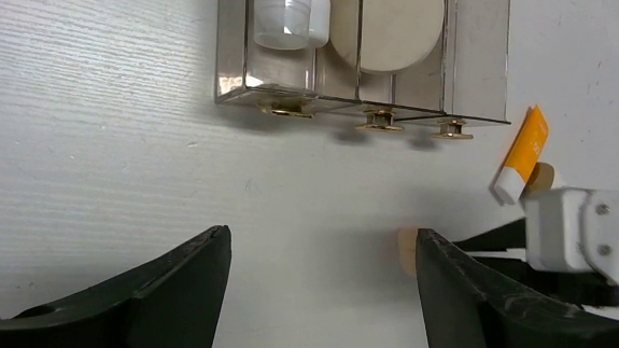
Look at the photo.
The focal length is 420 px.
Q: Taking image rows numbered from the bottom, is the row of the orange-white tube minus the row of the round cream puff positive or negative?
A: negative
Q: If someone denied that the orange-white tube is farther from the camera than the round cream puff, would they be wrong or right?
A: wrong
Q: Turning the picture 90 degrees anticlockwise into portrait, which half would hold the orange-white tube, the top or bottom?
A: top
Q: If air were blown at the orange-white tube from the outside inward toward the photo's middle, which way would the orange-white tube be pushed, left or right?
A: left
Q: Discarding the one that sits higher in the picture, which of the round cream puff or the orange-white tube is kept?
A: the orange-white tube
